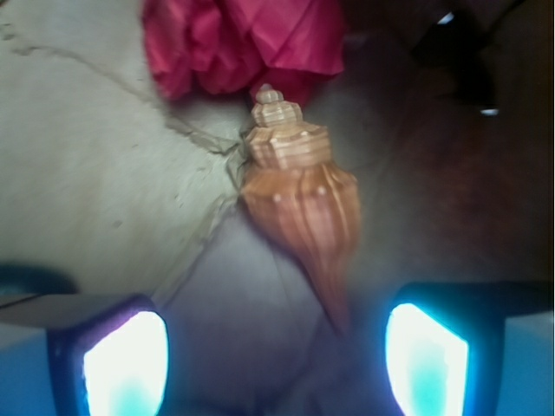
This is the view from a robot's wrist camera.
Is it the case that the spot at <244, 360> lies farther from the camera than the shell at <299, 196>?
Yes
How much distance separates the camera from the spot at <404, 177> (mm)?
107 mm
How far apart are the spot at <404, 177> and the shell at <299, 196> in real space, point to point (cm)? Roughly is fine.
5 cm
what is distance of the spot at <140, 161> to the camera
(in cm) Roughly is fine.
10 cm
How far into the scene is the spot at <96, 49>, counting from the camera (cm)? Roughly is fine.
9 cm
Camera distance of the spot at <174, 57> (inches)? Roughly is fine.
3 in
